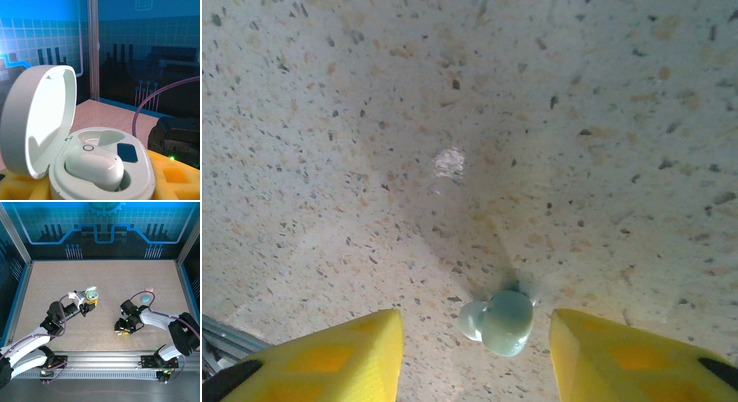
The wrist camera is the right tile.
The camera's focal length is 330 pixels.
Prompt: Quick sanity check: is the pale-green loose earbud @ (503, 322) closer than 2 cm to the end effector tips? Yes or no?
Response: yes

